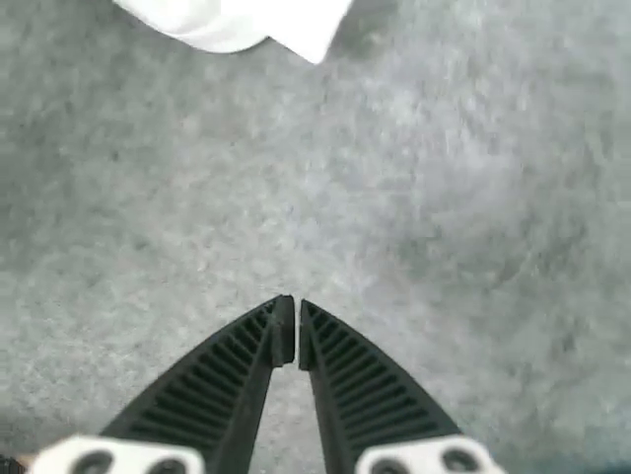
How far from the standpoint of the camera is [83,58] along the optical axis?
16.3 centimetres

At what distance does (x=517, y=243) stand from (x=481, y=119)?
0.056 m

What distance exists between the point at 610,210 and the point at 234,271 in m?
0.164

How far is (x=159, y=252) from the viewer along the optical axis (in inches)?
7.37

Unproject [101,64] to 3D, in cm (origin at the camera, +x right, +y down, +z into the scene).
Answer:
(-8.2, -6.3, 16.4)

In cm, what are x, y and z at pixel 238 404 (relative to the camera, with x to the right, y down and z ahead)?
(-1.8, 3.4, 9.0)

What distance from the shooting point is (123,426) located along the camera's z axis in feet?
0.258

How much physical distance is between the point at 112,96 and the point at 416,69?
0.115 meters

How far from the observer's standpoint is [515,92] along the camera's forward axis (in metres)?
0.174

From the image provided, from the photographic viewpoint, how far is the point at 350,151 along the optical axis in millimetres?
178

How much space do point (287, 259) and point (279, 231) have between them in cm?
1.3

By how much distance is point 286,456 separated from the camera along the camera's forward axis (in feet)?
0.739

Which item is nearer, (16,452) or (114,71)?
(114,71)

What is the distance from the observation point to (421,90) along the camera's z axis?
172mm

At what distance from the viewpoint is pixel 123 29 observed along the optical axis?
0.161 metres

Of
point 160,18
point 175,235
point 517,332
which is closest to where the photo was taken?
point 160,18

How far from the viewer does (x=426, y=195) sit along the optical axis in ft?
0.607

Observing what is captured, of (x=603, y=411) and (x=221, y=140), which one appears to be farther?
(x=603, y=411)

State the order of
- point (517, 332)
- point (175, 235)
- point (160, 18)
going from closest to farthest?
1. point (160, 18)
2. point (175, 235)
3. point (517, 332)

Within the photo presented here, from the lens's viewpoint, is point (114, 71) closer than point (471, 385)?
Yes

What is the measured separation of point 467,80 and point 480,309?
0.100 meters

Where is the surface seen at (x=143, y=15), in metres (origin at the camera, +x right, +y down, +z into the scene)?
(-0.065, -0.079, 0.159)

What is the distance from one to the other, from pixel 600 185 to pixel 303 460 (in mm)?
189
